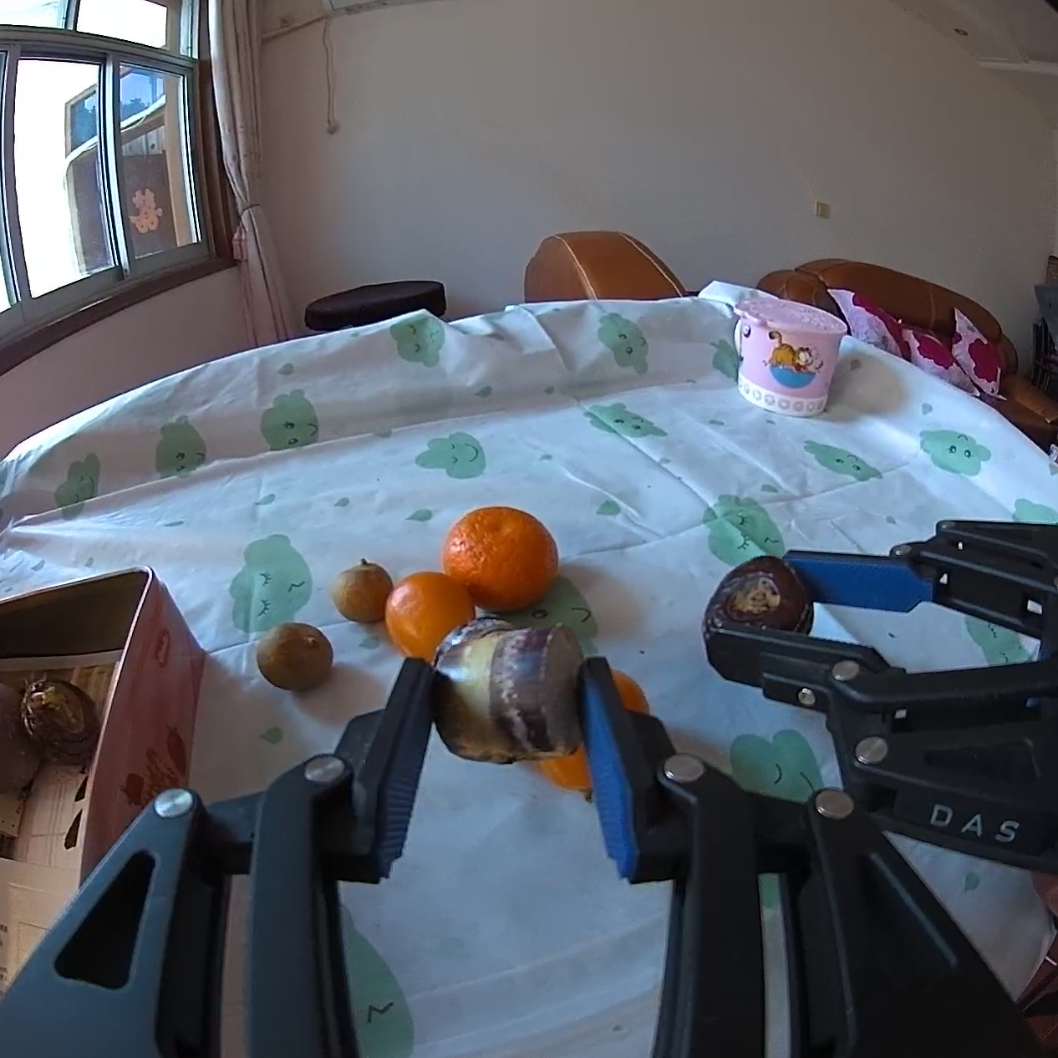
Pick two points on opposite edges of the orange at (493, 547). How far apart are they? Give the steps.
True span ≈ 4.5 cm
Edges: (462, 517), (542, 595)
Apparent span = √((542 - 462)² + (595 - 517)²) = 112 px
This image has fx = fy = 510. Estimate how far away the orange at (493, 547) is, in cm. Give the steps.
Depth = focal length × true span / apparent span = 510 × 4.5 / 112 = 20.5 cm
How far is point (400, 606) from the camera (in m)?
0.18
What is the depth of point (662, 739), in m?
0.09
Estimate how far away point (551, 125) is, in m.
1.74
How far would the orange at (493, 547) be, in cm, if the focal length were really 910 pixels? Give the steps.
Depth = focal length × true span / apparent span = 910 × 4.5 / 112 = 36.6 cm
